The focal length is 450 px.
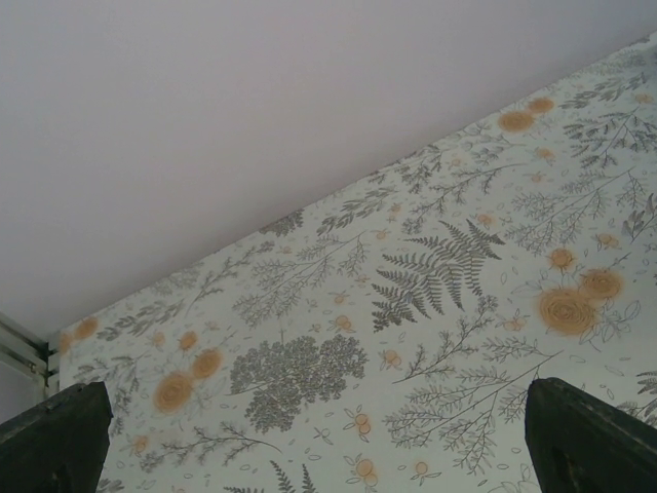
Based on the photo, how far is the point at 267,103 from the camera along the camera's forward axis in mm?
454

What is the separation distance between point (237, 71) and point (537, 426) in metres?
0.408

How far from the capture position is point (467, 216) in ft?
1.557

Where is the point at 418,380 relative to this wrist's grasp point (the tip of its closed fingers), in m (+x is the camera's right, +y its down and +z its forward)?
(0.078, 0.078, 0.281)

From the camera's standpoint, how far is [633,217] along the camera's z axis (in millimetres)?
428

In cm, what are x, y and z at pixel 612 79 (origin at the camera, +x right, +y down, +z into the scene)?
(34.6, -20.4, 55.6)

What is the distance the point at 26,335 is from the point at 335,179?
0.415 meters

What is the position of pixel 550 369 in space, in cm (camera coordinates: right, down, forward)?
(17.5, 9.7, 35.8)

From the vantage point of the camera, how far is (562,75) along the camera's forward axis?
59.5 centimetres

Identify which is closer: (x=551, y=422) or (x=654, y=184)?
(x=551, y=422)

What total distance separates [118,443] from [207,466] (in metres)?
0.098

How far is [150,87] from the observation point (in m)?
0.398

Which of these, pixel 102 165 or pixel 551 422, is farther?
pixel 102 165

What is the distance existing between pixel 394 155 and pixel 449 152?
0.067 meters

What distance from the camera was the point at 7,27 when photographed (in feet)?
1.060

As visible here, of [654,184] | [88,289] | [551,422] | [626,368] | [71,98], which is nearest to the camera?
[551,422]

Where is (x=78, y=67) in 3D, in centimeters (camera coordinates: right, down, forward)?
(-21.2, -15.2, 36.3)

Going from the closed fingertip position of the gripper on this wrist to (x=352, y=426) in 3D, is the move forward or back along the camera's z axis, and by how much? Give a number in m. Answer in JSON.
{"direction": "forward", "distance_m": 0.269}

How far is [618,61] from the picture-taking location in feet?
1.887

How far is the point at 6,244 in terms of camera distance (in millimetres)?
433

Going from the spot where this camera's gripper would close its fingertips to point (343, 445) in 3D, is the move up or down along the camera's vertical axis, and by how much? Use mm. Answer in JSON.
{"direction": "down", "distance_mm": 125}

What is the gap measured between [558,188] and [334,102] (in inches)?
9.94

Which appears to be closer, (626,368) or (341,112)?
(626,368)

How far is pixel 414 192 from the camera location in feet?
1.688

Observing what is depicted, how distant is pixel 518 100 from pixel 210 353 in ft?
1.585

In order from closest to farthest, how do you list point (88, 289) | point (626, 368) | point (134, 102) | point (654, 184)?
point (626, 368) < point (134, 102) < point (654, 184) < point (88, 289)

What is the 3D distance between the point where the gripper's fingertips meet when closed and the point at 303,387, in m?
0.314
